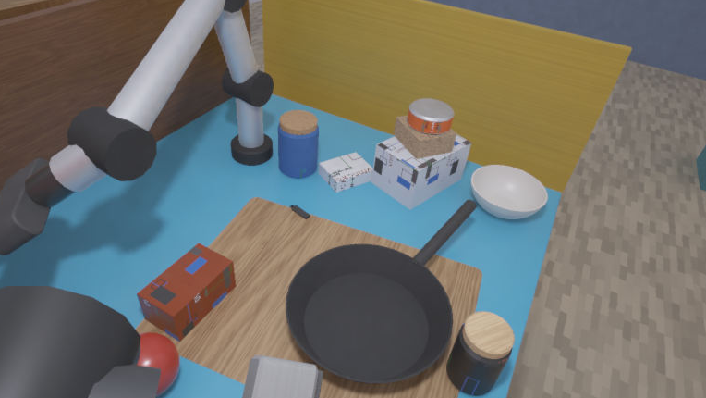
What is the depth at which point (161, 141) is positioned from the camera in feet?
3.298

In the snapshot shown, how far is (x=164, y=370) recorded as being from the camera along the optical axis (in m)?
0.545

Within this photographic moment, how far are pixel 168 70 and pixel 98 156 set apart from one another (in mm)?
156

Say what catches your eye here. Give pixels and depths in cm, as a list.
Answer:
- bowl (507, 192): 95.5 cm
- box (346, 171): 92.9 cm
- jar (298, 143): 88.3 cm

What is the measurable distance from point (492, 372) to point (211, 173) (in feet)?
2.114

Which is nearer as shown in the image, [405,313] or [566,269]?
[405,313]

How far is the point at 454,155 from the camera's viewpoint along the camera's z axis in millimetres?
906

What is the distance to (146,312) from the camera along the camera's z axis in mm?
639

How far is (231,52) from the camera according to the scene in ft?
2.628

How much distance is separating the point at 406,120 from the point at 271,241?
345 mm

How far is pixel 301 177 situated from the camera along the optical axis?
3.072 ft

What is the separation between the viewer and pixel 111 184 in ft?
2.883

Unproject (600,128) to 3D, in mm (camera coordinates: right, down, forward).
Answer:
(1387, -398, 2595)

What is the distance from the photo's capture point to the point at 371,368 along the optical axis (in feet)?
2.059

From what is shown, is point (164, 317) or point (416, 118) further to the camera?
point (416, 118)

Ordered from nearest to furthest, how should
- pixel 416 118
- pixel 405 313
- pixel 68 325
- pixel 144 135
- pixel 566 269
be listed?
pixel 68 325, pixel 144 135, pixel 405 313, pixel 416 118, pixel 566 269

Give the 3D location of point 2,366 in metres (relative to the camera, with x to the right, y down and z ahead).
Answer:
(-0.180, 0.086, 0.232)

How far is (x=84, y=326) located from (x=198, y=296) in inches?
14.71
